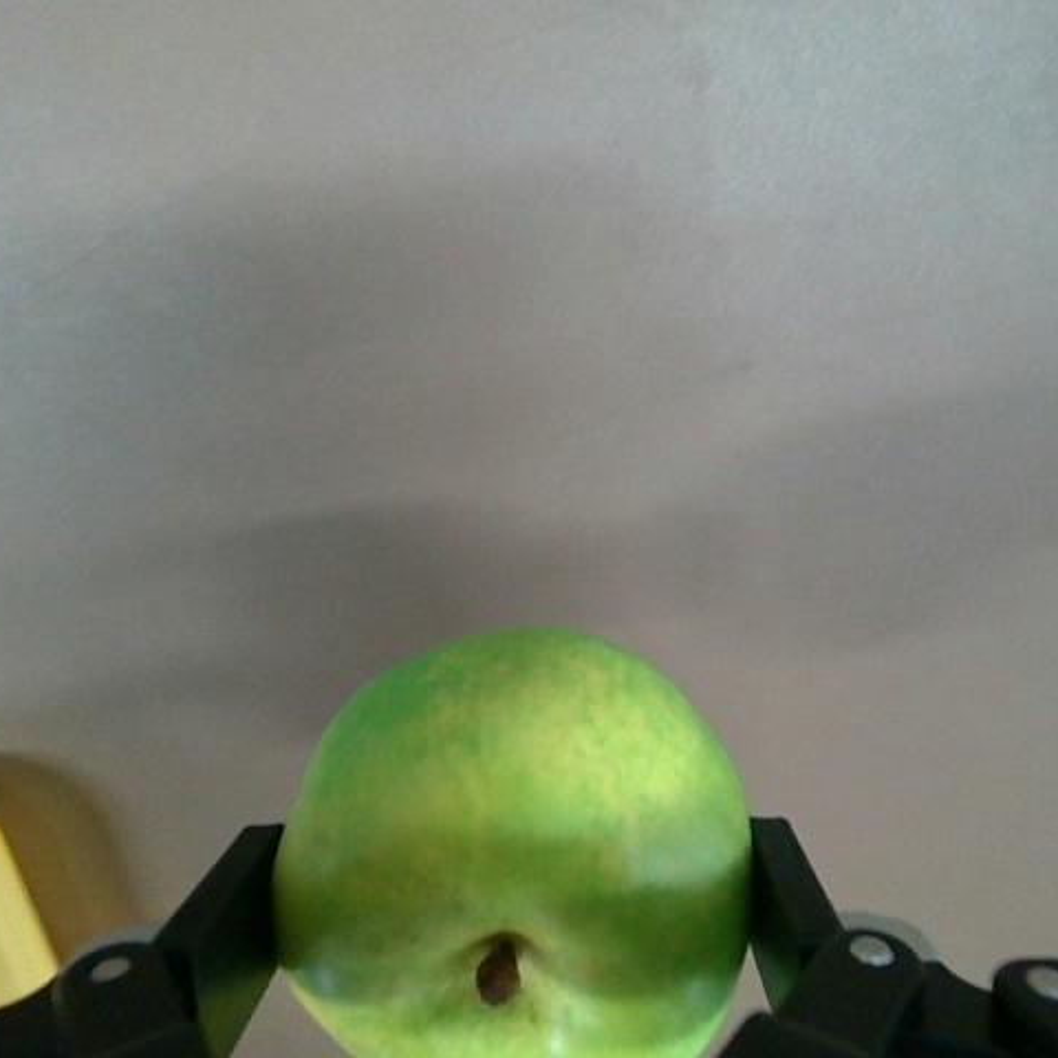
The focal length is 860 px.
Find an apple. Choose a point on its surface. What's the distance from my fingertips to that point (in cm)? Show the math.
Where the fingertips would meet: at (517, 843), depth ≈ 16.4 cm
Apple: at (512, 865), depth ≈ 11.8 cm
Ahead = object depth - fingertip depth = 11.8 - 16.4 = -4.6 cm
Right of the fingertips ≈ 0.2 cm
Down from the fingertips ≈ -1.4 cm
Total distance = √(ahead² + right² + down²) = √((-4.6)² + 0.2² + (-1.4)²) = 4.8 cm
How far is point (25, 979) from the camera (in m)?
0.30
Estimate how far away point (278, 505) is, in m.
0.27
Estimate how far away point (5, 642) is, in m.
0.29
